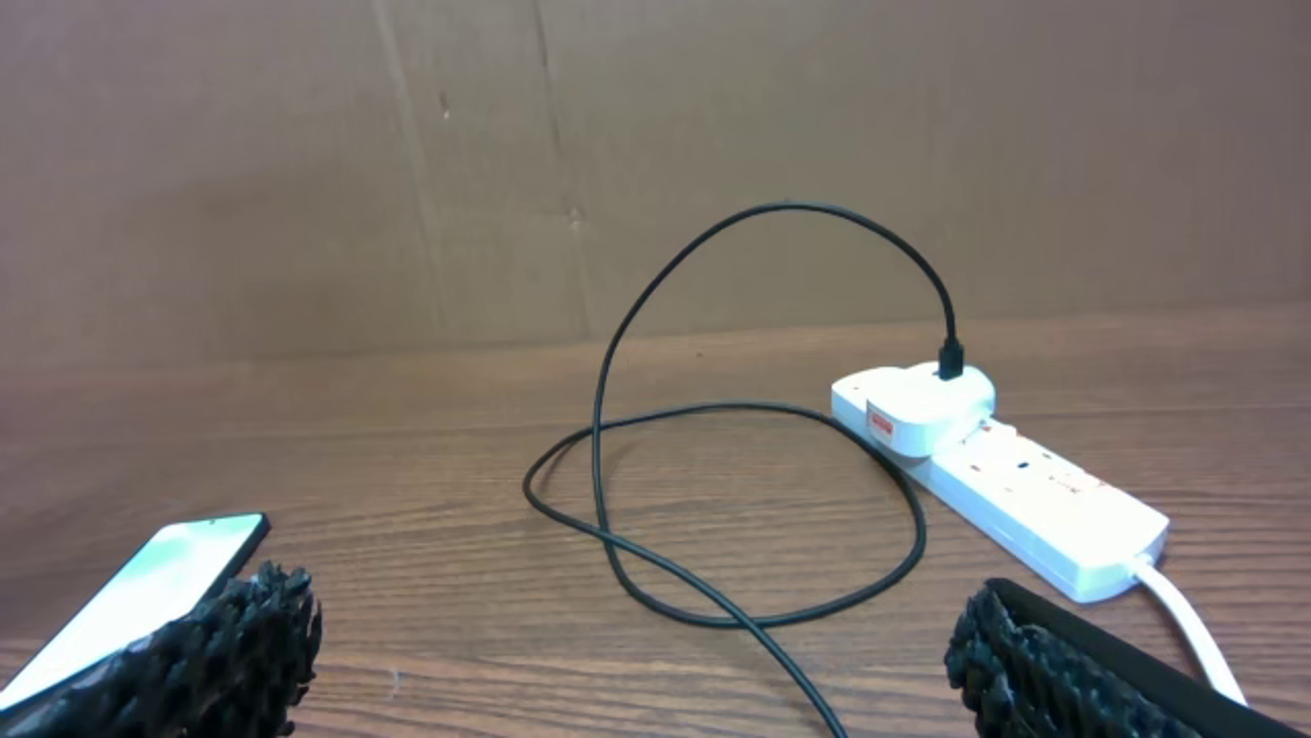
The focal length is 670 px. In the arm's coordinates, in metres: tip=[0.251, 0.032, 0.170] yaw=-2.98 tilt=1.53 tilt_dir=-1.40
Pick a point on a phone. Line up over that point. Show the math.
Phone: at (193, 554)
Going straight down, the gripper lands: below the image
Error right in the image ~ -0.310 m
Error up in the image ~ 0.239 m
Image right, in the arm's axes = (cos(yaw), sin(yaw)) = (cos(-2.98), sin(-2.98)) = (-0.987, -0.161)
Image up, in the arm's axes = (-sin(yaw), cos(yaw)) = (0.161, -0.987)
Move = error right * image right + error up * image up = -0.310 * (-0.987, -0.161) + 0.239 * (0.161, -0.987) = (0.344, -0.186) m
Target = tip + move = (0.251, 0.032) + (0.344, -0.186) = (0.595, -0.154) m
Distance to move = sqrt(0.344**2 + (-0.186)**2) = 0.391 m
Already lined up (within 0.02 m)? 0.391 >= 0.02, so no
